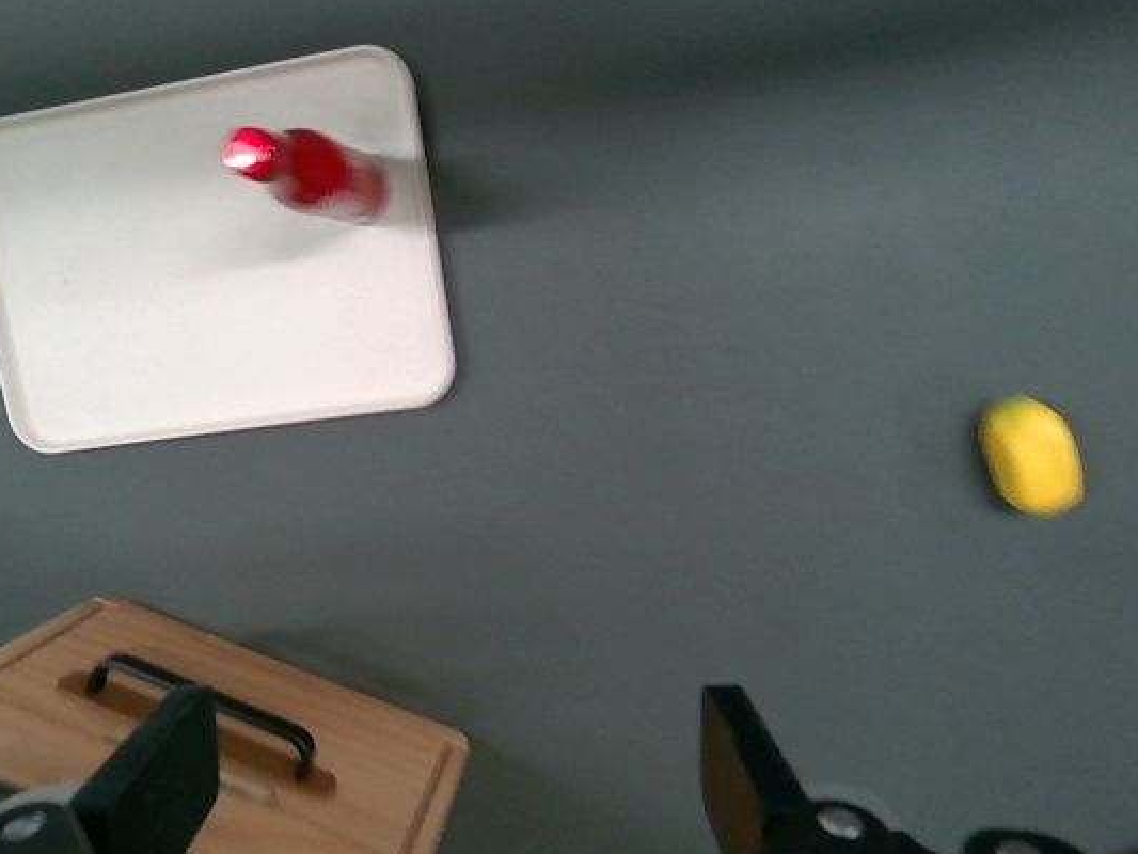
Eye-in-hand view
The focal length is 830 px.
Turn this photo 90° to the right: does the bottle at (312, 174) end up above or below the lemon? above
Ignoring the half of the frame that the lemon is in, which half remains to look at, left or right? left
